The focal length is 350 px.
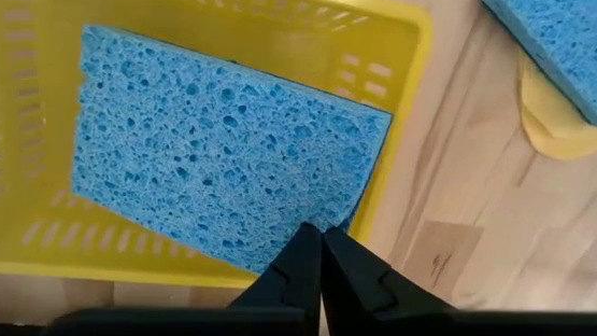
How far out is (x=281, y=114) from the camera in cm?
10.1

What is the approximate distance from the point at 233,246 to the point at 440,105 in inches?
5.33

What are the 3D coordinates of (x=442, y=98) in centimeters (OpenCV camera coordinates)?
(7.6, -3.6, 18.7)

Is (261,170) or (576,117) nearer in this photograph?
(261,170)

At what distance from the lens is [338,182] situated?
100 millimetres

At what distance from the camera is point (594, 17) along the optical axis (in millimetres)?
162

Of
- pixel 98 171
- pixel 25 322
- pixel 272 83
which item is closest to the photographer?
pixel 272 83

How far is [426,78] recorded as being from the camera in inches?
7.11

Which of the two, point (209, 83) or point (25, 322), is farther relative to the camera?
point (25, 322)

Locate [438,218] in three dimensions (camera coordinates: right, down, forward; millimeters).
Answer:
(86, 31, 218)

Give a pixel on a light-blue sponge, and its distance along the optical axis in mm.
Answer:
(216,159), 108 mm

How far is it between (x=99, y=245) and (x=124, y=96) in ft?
0.210

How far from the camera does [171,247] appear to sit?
0.145 m

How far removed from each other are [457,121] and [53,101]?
0.199 m

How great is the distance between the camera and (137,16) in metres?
0.147

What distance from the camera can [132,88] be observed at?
0.111 m

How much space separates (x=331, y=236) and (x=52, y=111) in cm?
13.8

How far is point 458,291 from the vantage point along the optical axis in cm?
24.7

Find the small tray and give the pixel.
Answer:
[395,123]
